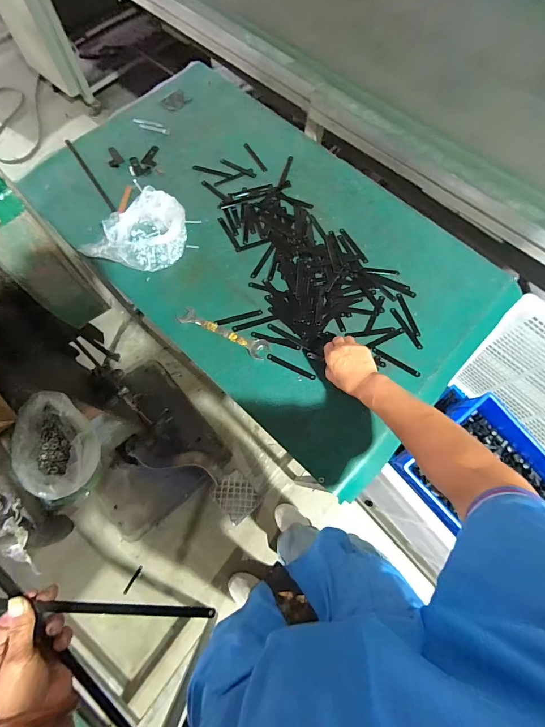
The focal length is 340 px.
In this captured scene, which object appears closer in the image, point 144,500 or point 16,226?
point 16,226

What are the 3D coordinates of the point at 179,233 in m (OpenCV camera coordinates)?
(-0.202, -0.282, 0.747)

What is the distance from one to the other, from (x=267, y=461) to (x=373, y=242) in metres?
0.98

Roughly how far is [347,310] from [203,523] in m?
1.07

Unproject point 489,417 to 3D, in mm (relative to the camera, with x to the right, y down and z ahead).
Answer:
(709, 176, 1121)

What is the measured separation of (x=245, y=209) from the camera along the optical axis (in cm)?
80.0

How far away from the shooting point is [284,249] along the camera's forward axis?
2.494 ft

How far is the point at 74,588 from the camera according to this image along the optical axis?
4.215 feet

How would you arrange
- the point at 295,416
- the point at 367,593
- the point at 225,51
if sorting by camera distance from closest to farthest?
the point at 367,593 < the point at 295,416 < the point at 225,51

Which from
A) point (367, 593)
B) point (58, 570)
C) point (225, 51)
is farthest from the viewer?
point (58, 570)

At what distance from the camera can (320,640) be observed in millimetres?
296

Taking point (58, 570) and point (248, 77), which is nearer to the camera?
point (248, 77)

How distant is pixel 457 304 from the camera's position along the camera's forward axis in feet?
2.37

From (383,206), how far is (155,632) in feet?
5.28

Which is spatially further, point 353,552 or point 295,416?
point 295,416

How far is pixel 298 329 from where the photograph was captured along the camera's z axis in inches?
27.46

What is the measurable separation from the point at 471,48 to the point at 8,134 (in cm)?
242.3

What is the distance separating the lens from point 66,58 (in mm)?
1825

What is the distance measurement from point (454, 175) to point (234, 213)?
53.2 cm

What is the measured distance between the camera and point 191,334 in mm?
683

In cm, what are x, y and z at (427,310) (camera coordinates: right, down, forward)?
(32.4, -11.0, 72.0)

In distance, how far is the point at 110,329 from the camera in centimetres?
161.0

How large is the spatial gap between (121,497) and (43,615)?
1.02 meters
